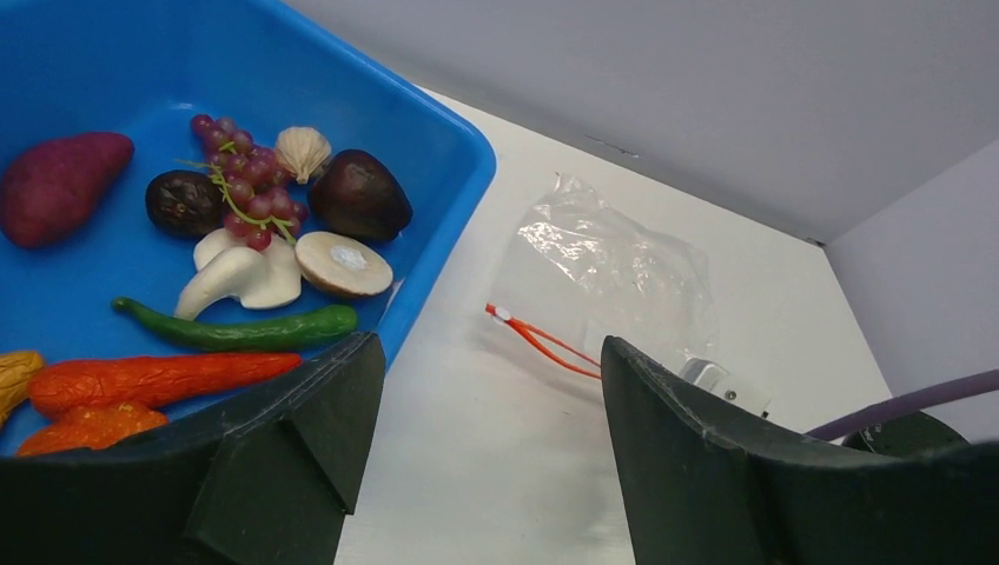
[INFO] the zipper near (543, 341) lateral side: Right
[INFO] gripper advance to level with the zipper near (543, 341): 7.7 inches
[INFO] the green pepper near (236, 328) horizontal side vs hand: Left
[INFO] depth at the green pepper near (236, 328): 13.7 inches
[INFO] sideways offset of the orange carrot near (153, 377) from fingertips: Left by 8.2 inches
